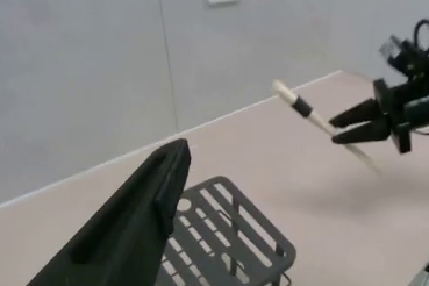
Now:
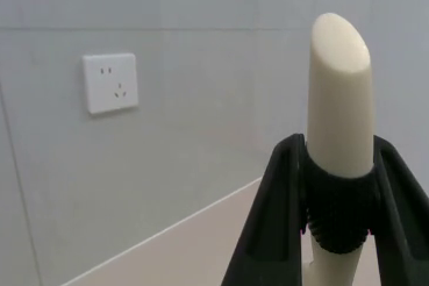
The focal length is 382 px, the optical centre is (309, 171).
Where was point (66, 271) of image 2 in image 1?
[192, 121]
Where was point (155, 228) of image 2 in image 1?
[249, 102]
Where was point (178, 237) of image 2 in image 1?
[266, 110]
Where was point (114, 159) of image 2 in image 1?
[223, 42]
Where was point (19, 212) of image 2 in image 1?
[166, 72]
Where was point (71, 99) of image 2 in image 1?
out of view
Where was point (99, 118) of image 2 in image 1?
[215, 7]
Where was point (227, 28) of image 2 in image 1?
out of view
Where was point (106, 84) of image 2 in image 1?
out of view
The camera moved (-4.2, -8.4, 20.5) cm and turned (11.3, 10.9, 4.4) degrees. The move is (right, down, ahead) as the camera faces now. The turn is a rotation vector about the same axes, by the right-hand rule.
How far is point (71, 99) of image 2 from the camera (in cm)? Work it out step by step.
Match in image 1: out of view, so can't triangulate
Estimated depth ≈ 56.3 cm
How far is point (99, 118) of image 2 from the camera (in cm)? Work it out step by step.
Match in image 1: (215, 7)
Lens distortion: small
Without the rotation = (215, 7) rotated by (-11.3, -10.9, -4.4) degrees = (132, 93)
Parallax in x = 132 − 99 = 33 px
Pixels from centre = 132 − 309 = -177 px
Depth = (focal length × move right − pixels from centre × move ahead) / parallax = (382 × (-4.2) − (-177) × 20.5) / 33 = (-1604.4 − (-3628.5)) / 33 = 2024.1 / 33 = 61.3 cm
